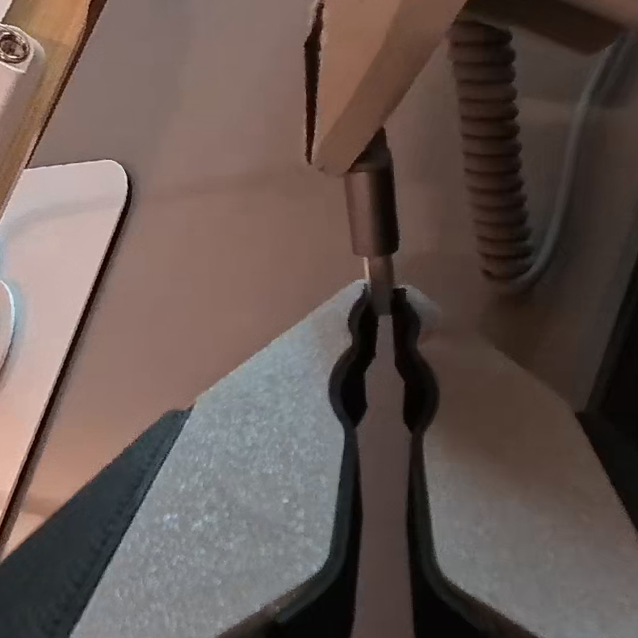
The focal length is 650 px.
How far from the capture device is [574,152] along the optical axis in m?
0.20

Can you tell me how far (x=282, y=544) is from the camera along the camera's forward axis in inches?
2.94

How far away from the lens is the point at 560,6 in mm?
127

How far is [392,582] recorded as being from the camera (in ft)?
0.59

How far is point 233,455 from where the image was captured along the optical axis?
0.292 ft

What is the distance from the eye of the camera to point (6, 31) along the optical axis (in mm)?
238
